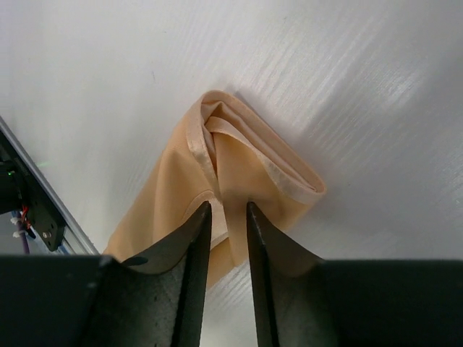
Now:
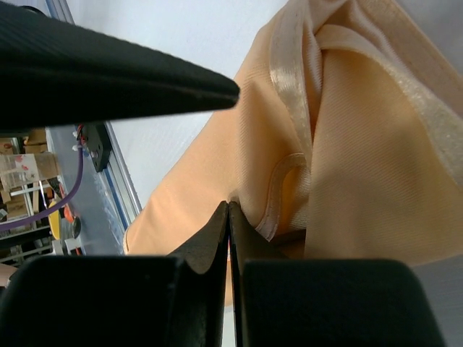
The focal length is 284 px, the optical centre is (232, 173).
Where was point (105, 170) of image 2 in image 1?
[61, 246]
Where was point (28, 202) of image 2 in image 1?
out of view
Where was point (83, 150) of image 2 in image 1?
[27, 235]
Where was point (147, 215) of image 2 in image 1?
hidden
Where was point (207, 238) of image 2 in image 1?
on the gripper
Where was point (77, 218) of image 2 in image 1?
hidden
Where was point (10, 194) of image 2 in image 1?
out of view
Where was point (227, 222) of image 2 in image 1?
on the gripper
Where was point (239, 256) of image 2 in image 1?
on the gripper
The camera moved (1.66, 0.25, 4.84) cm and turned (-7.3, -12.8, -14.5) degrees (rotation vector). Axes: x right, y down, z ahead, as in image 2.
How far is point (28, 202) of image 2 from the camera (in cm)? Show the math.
Match in image 1: out of view, so can't triangulate
Estimated depth ≈ 322.8 cm
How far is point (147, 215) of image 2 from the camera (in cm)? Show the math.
Match in image 1: hidden, so can't triangulate
Estimated depth ≈ 21.9 cm
